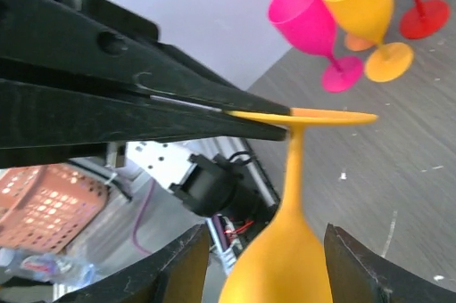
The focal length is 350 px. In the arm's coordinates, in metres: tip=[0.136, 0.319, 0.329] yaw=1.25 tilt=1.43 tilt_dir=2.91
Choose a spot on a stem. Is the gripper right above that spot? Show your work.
Stem: pixel (290, 203)
Where the gripper would land: (302, 253)
Error right in the image ≈ 0.001 m
Error up in the image ≈ 0.023 m
Image right, in the arm's axes = (cos(yaw), sin(yaw)) = (cos(1.25), sin(1.25)) = (0.315, 0.949)
Image up, in the arm's axes = (-sin(yaw), cos(yaw)) = (-0.949, 0.315)
Move = error right × image right + error up × image up = 0.001 × (0.315, 0.949) + 0.023 × (-0.949, 0.315) = (-0.022, 0.008) m
Target = tip + move = (0.136, 0.319) + (-0.022, 0.008) = (0.114, 0.327) m
Length of the move = √((-0.022)² + 0.008²) = 0.023 m
Lined up (within 0.02 m)? 0.023 ≥ 0.02, so no
